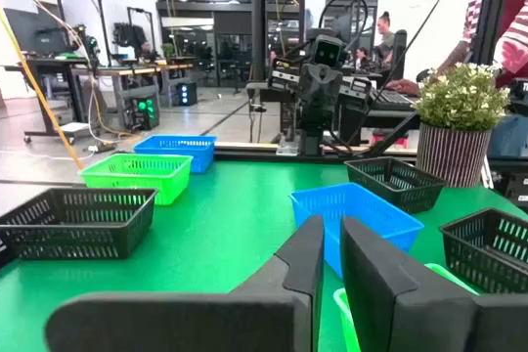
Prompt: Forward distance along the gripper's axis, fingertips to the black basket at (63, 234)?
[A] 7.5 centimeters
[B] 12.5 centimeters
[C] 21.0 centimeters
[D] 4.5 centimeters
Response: [C] 21.0 centimeters

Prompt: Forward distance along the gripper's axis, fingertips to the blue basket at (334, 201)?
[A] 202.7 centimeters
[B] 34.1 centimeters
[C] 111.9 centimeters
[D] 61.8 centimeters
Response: [B] 34.1 centimeters

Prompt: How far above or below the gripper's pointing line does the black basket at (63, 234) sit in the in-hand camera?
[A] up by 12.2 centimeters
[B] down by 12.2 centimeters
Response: [B] down by 12.2 centimeters

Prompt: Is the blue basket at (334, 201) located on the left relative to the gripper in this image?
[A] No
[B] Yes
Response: [A] No

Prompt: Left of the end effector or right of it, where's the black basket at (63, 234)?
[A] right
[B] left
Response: [B] left

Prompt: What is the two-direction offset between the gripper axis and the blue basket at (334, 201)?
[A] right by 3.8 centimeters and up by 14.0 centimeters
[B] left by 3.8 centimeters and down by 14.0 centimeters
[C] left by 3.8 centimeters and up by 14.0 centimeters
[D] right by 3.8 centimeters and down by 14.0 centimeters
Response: [D] right by 3.8 centimeters and down by 14.0 centimeters

